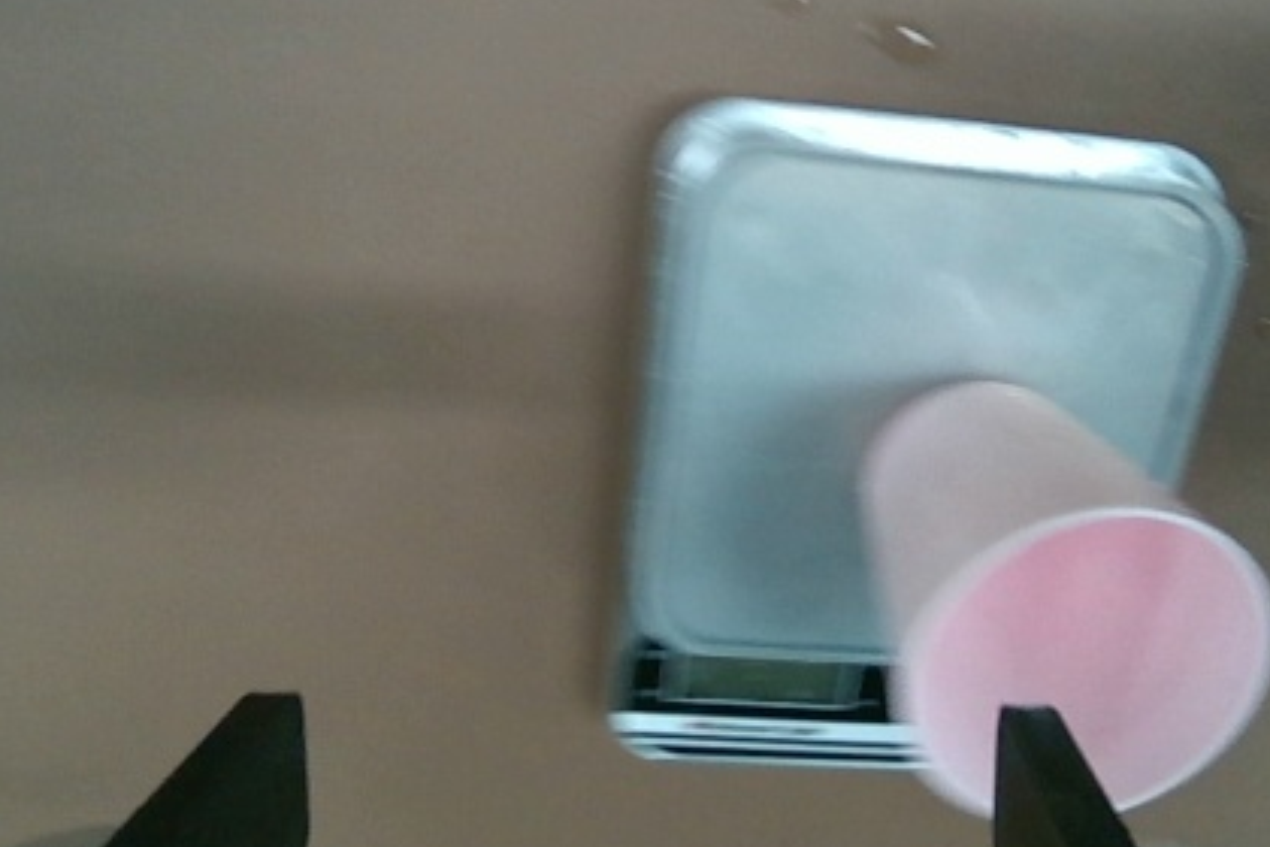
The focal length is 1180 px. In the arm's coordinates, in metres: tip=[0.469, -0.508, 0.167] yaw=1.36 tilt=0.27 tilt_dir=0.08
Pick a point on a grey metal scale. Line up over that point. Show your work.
Grey metal scale: pixel (748, 373)
Going straight down, the gripper lands at: (637, 336)
Gap right in the picture ≈ 0.028 m
Gap up in the picture ≈ 0.003 m
Picture right, in the arm's axes = (cos(yaw), sin(yaw)) = (cos(1.36), sin(1.36)) = (0.209, 0.978)
Picture up, in the arm's axes = (-sin(yaw), cos(yaw)) = (-0.978, 0.209)
Move = gap right × picture right + gap up × picture up = 0.028 × (0.209, 0.978) + 0.003 × (-0.978, 0.209) = (0.003, 0.028) m
Goal = tip + move = (0.469, -0.508) + (0.003, 0.028) = (0.472, -0.480) m
Length of the move = √(0.003² + 0.028²) = 0.028 m
Lined up before the move (within 0.02 m)? 0.028 ≥ 0.02, so no
